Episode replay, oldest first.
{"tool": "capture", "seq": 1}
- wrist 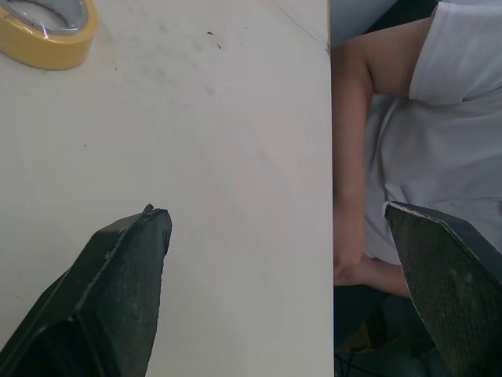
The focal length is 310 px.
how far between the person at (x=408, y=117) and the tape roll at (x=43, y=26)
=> 51.0 centimetres
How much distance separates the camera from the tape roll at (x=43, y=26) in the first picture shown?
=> 14.1 centimetres
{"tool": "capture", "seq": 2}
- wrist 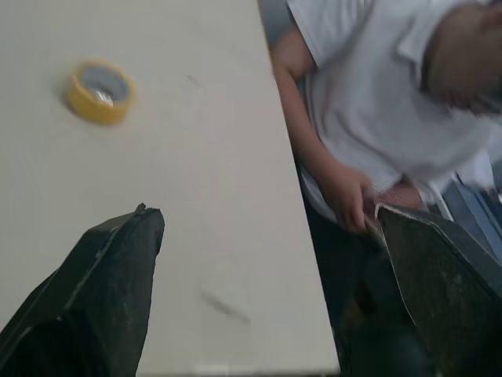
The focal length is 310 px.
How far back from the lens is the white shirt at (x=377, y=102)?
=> 59.0 centimetres
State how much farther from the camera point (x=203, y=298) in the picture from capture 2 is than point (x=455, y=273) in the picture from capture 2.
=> 13.4 centimetres
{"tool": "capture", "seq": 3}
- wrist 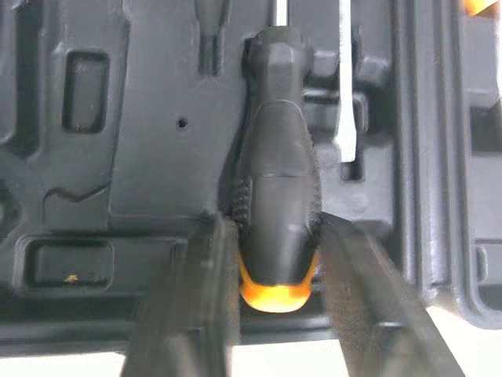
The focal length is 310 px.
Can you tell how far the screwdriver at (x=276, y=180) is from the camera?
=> 8.4 centimetres
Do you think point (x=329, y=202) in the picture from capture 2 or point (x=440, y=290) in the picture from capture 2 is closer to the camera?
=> Point (x=440, y=290) in the picture from capture 2
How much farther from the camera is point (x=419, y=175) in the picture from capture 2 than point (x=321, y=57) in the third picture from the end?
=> 28.9 centimetres
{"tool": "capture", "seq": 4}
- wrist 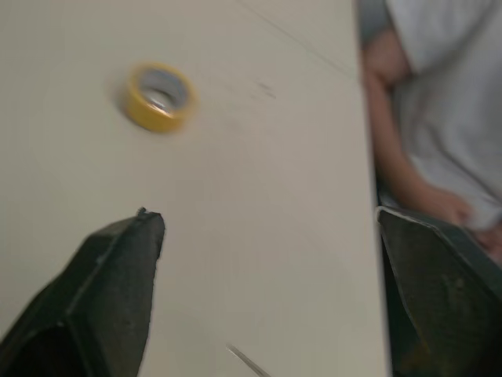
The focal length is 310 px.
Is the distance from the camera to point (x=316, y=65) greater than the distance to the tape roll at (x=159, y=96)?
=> Yes
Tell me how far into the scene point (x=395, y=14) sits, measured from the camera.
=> 55.1 centimetres
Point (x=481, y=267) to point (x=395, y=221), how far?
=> 3.1 centimetres
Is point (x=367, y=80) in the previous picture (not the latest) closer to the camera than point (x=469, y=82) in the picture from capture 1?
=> Yes
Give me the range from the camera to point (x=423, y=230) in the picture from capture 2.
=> 7.7 centimetres
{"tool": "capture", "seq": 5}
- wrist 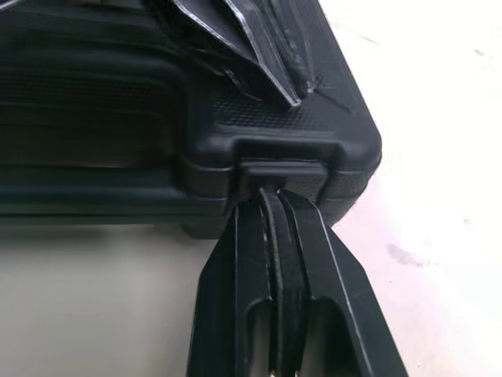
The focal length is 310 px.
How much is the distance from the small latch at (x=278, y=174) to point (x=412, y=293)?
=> 8.6 centimetres
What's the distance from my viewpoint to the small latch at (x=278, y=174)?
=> 8.6 centimetres
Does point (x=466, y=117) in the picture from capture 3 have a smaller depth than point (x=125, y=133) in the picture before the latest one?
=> Yes
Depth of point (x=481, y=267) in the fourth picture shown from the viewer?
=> 6.1 centimetres
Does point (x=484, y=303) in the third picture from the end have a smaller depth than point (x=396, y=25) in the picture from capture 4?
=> Yes
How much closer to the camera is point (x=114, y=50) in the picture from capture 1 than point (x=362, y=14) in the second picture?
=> 39.8 centimetres
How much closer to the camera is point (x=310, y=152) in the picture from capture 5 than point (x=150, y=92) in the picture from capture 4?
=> 11.1 centimetres
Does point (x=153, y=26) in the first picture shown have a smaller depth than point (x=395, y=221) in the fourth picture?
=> No
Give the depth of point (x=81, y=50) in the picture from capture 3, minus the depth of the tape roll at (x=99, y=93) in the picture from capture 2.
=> -11.5 centimetres
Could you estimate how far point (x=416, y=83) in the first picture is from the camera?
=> 42.7 centimetres
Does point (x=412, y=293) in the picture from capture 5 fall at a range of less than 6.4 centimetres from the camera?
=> No
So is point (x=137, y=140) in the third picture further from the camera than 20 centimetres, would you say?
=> No
